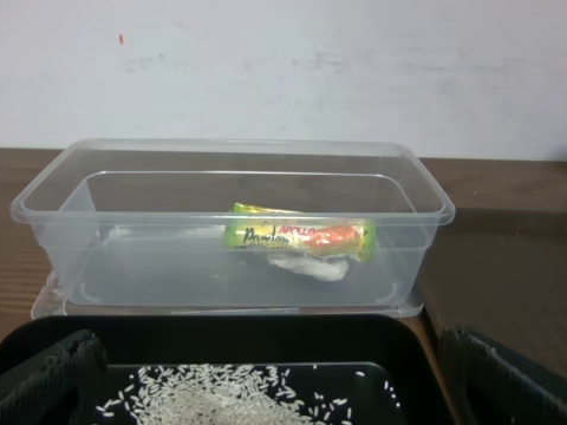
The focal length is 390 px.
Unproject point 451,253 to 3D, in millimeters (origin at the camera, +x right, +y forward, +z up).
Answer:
(175, 406, -43)

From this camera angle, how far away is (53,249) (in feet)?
0.896

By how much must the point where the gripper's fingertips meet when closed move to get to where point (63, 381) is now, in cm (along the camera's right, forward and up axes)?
(-4.2, -1.6, -0.2)

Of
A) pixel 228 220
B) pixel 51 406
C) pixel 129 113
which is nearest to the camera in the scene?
pixel 51 406

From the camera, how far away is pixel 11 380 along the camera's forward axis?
0.221ft

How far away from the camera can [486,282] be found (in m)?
0.368

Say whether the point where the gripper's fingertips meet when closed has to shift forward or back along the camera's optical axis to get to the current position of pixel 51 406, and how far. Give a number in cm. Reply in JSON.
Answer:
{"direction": "back", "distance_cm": 1.8}

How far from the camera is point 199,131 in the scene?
1.911 ft

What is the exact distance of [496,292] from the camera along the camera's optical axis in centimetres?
35.7

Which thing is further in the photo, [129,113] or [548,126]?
[548,126]

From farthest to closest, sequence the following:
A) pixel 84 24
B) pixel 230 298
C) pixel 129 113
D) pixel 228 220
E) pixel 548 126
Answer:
pixel 548 126 → pixel 129 113 → pixel 84 24 → pixel 230 298 → pixel 228 220

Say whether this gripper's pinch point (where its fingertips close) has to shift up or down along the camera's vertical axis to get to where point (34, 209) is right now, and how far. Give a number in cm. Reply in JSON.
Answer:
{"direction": "up", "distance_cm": 3.6}

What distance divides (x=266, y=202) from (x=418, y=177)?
159 mm

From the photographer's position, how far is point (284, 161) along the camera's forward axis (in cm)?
38.4

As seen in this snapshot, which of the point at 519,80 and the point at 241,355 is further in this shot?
the point at 519,80

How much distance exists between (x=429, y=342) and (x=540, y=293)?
0.447 ft

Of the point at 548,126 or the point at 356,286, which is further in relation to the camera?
the point at 548,126

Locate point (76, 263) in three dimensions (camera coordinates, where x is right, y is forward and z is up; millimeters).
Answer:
(-158, 284, -39)

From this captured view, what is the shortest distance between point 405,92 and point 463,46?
3.71 inches

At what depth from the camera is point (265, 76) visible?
545 millimetres

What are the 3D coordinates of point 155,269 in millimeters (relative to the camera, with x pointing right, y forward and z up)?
(-98, 290, -44)

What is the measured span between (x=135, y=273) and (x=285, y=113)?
0.363 meters

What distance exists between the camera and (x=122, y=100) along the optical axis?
55.4 centimetres

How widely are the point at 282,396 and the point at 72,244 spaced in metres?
0.183

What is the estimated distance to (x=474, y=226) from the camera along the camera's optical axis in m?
0.454

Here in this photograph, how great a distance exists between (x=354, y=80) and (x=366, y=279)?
346mm

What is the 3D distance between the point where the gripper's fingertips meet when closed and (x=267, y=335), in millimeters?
188
